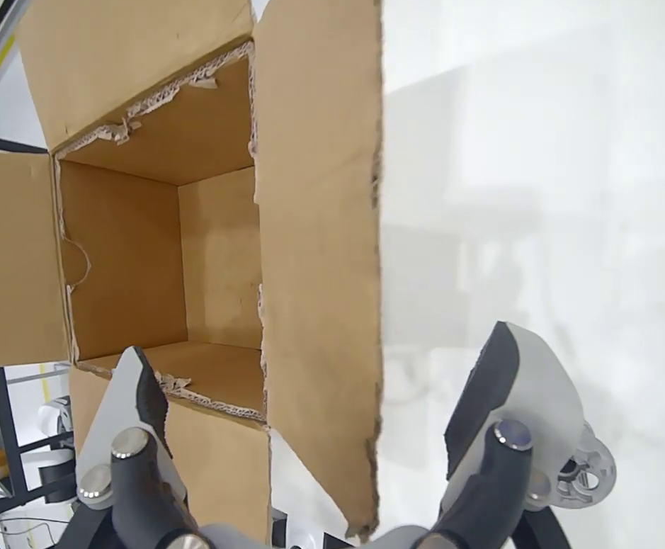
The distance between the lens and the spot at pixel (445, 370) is thirty-one centimetres.
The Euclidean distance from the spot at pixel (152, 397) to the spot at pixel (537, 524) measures ten centimetres.
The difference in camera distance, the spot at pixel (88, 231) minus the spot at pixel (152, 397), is thirty centimetres.
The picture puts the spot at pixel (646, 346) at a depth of twenty-three centimetres.
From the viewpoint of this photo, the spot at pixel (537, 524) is seven centimetres away.
